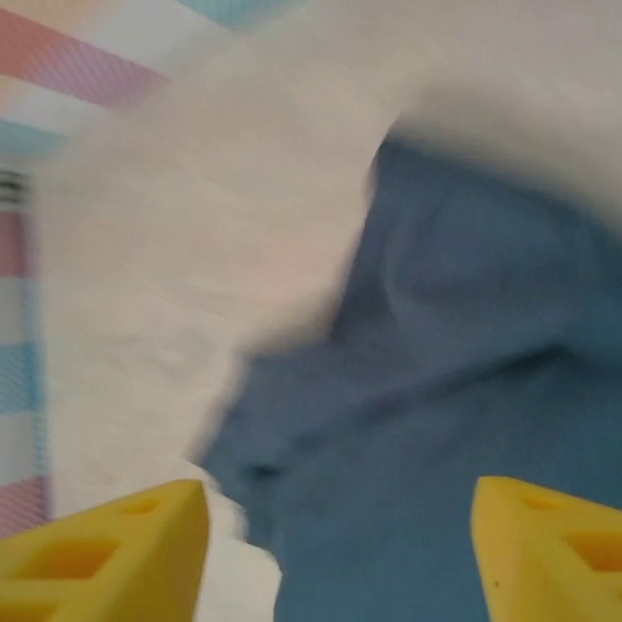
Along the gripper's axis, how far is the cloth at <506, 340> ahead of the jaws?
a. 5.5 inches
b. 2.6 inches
a. 5.5 inches
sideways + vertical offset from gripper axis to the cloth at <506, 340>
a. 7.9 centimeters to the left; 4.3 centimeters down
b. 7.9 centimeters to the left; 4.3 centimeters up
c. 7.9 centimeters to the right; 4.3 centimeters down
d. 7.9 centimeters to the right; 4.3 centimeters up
c. 7.9 centimeters to the right; 4.3 centimeters down
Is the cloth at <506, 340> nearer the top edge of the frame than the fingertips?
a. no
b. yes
b. yes
